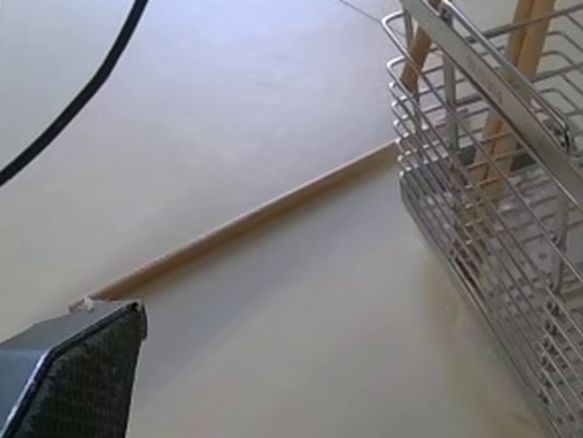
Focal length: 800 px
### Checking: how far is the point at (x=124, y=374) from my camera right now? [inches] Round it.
4

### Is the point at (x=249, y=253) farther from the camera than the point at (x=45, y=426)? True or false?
true

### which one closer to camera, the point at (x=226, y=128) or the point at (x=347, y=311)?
point at (x=347, y=311)

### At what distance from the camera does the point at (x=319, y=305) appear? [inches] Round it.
14

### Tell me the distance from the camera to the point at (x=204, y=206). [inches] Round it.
17

